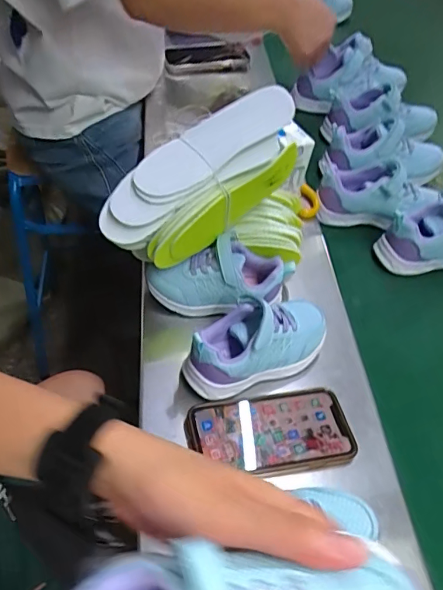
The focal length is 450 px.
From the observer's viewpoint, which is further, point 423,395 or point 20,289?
point 20,289

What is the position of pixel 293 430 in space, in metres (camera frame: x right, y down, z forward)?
(0.068, 0.131, 0.430)

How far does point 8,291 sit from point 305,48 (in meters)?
0.97

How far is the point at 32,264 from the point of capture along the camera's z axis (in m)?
1.50

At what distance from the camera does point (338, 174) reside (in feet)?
2.28

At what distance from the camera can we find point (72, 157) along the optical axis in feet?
2.55

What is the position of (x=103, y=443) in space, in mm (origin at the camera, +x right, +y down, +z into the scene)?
(-60, 76, 217)

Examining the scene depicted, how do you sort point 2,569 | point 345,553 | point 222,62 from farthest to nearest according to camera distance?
point 222,62 → point 2,569 → point 345,553

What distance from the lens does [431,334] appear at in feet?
1.94

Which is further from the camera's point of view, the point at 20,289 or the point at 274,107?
the point at 20,289

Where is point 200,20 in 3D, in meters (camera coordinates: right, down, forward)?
(-0.037, -0.392, 0.736)

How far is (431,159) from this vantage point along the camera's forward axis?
0.79 meters

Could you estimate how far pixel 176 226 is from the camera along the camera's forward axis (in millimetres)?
450

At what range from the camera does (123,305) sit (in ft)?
4.54

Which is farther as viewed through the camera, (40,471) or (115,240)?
(115,240)

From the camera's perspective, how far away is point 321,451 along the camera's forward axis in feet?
1.38

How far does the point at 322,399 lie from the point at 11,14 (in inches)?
28.53

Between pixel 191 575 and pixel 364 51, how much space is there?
96.2 centimetres

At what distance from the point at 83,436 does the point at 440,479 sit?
0.38m

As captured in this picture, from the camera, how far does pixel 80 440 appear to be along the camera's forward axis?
217 millimetres

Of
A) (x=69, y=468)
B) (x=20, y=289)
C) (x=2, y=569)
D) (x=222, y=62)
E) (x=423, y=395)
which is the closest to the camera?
(x=69, y=468)

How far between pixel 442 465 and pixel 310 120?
671mm
